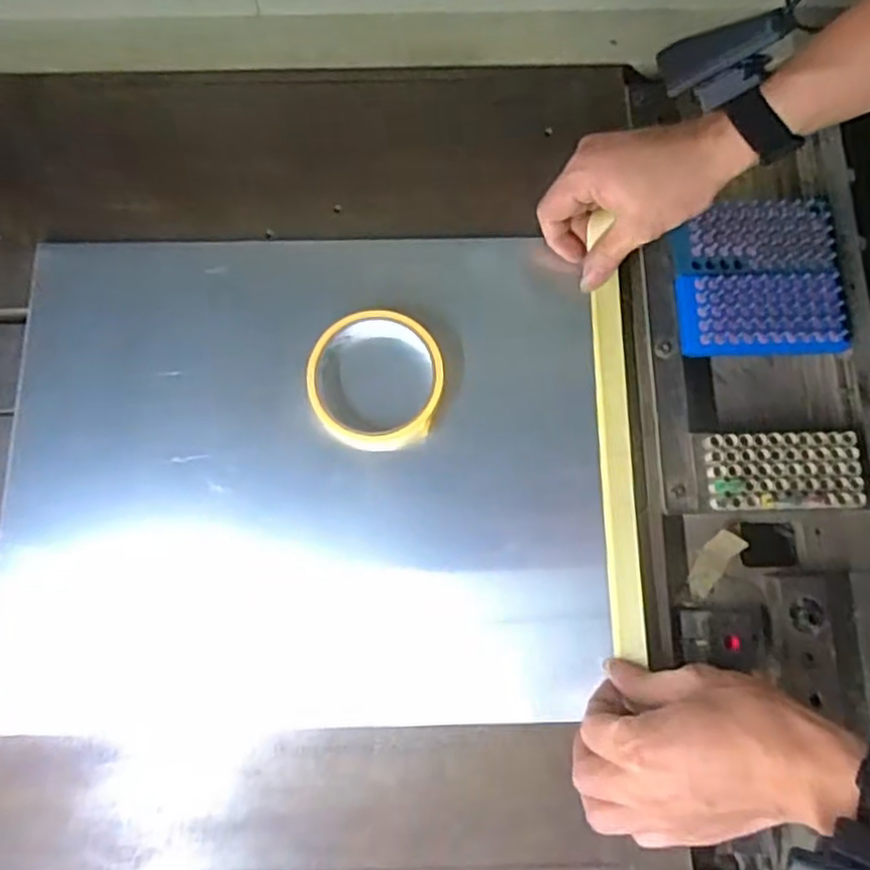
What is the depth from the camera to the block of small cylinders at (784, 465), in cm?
50.0
